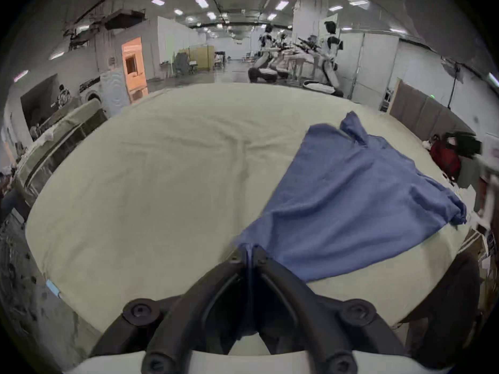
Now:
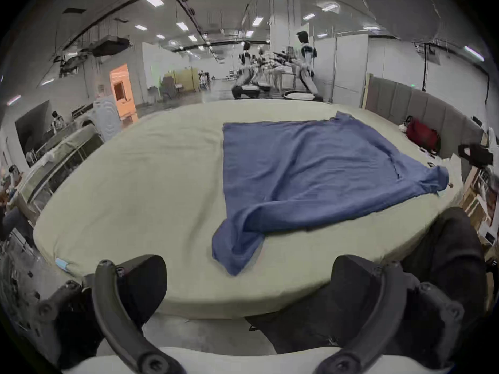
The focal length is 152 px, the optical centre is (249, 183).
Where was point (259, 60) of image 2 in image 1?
[279, 45]
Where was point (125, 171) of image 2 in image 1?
[120, 172]
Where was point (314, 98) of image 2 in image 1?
[334, 92]
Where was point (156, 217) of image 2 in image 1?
[157, 260]
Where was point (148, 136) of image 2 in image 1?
[152, 122]
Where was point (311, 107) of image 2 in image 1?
[339, 106]
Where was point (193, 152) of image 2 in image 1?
[205, 156]
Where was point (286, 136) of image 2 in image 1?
[320, 146]
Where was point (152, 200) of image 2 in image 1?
[150, 230]
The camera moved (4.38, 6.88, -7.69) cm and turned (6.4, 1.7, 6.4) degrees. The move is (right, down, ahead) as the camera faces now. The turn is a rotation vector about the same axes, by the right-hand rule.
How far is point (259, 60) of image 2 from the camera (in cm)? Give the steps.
Same point in image 1: (279, 45)
Lens distortion: too large to triangulate
Depth by eye ~ 298.6 cm
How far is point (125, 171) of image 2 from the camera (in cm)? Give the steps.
Same point in image 1: (120, 172)
Lens distortion: too large to triangulate
Depth by eye ~ 32.0 cm
